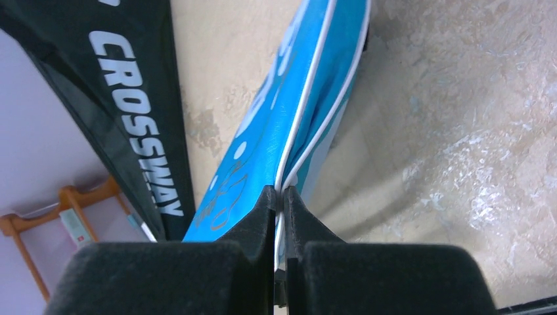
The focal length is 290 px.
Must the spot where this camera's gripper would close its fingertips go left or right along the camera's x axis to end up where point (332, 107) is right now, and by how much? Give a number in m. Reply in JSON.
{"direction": "right", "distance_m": 0.029}

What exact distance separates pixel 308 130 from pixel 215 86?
340 millimetres

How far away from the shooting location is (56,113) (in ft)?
2.01

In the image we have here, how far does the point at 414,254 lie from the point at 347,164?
314 millimetres

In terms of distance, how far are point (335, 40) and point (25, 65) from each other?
604mm

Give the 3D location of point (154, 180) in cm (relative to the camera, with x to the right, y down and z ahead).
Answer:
(-25.0, 3.6, 54.7)

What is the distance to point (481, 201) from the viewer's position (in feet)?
0.85

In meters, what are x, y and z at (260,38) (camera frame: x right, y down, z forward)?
(-0.030, -0.158, 0.362)

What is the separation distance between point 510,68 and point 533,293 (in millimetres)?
204

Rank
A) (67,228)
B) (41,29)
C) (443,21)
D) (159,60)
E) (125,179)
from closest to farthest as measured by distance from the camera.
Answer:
(443,21) → (41,29) → (159,60) → (125,179) → (67,228)

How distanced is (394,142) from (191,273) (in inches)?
11.53

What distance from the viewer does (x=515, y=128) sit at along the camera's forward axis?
0.742ft

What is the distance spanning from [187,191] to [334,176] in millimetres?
367

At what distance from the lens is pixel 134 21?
425 millimetres

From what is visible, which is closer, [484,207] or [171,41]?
[484,207]

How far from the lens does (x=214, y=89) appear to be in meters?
0.46

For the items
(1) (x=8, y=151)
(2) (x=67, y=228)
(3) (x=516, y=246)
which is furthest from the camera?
(2) (x=67, y=228)

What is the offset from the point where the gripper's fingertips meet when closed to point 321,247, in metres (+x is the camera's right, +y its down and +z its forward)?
(0.006, -0.005, -0.115)

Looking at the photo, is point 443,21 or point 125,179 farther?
point 125,179

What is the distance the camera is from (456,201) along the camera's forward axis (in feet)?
0.90

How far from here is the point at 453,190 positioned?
0.27m

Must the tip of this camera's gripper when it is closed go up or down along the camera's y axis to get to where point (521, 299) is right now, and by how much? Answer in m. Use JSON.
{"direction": "down", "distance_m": 0.114}

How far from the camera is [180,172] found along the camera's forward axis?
22.62 inches

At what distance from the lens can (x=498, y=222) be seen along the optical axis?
0.842ft

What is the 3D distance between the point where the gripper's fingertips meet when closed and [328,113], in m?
0.05

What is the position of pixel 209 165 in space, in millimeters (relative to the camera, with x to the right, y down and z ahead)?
(-142, 5, 543)

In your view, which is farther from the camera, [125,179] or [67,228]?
[67,228]
